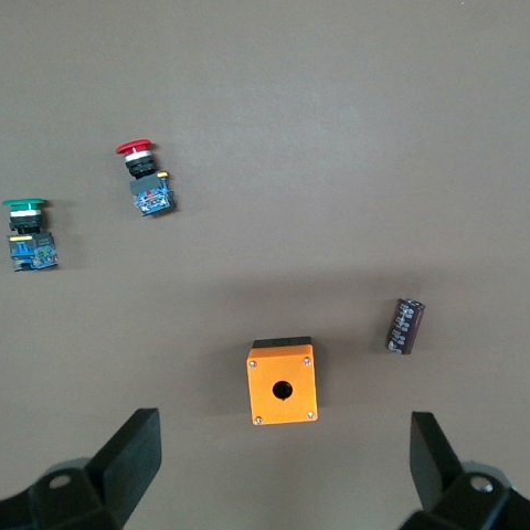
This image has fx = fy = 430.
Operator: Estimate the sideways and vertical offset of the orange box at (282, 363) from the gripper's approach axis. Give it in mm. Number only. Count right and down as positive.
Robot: [-25, 80]
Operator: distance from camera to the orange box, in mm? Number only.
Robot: 465
